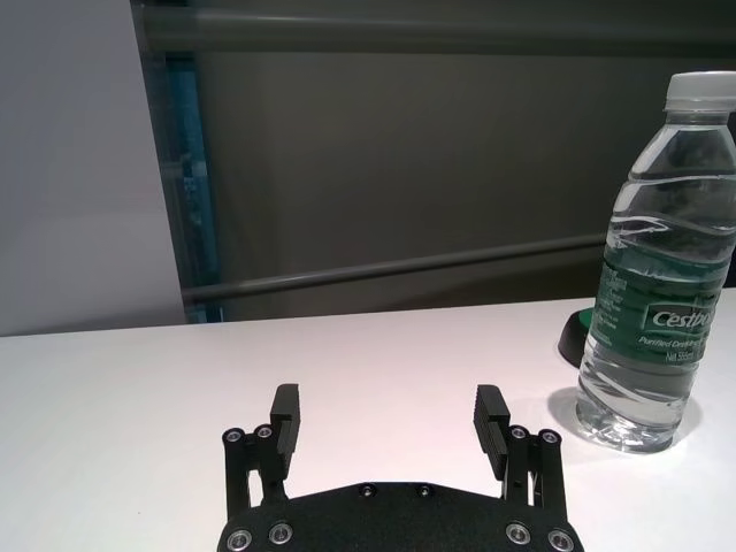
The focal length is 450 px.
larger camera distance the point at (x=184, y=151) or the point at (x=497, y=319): The point at (x=184, y=151)
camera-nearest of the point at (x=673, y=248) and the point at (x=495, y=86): The point at (x=673, y=248)
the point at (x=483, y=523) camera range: 9.5cm
